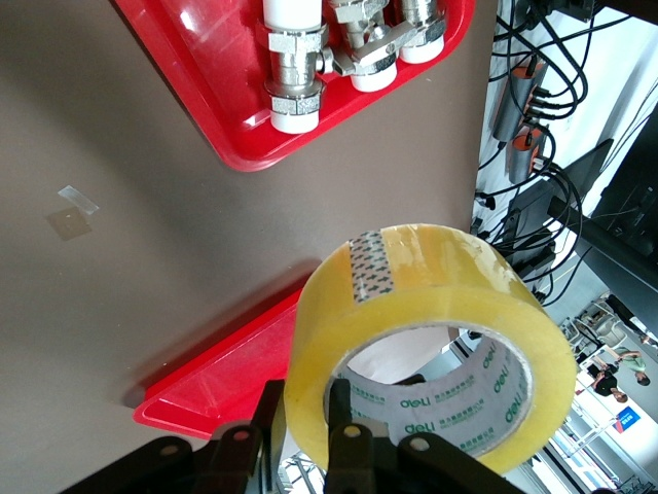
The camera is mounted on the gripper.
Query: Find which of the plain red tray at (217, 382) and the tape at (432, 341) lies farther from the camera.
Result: the tape
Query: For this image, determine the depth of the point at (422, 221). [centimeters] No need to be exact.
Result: approximately 61 centimeters
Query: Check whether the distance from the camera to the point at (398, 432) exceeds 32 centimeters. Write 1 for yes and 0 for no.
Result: 0
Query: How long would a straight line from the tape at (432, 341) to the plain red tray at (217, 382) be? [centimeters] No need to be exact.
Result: approximately 61 centimeters
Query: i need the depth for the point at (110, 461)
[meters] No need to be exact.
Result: approximately 0.62 meters
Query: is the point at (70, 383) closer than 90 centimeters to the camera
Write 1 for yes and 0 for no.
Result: 1
